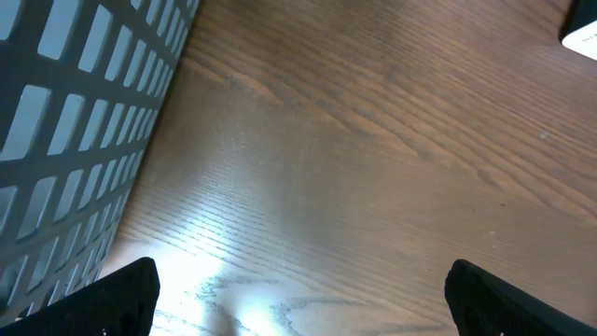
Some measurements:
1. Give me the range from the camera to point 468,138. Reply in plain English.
Point 468,138 is at a depth of 35.2 cm.
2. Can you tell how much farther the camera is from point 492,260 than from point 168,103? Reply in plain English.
The camera's distance to point 492,260 is greater than its distance to point 168,103 by 6.6 cm.
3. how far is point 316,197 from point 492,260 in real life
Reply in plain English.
distance from point 492,260 to point 316,197 is roughly 23.9 cm
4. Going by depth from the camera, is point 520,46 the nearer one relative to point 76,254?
no
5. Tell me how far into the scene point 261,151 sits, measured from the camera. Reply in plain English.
Measured from the camera, point 261,151 is 32.3 cm away.
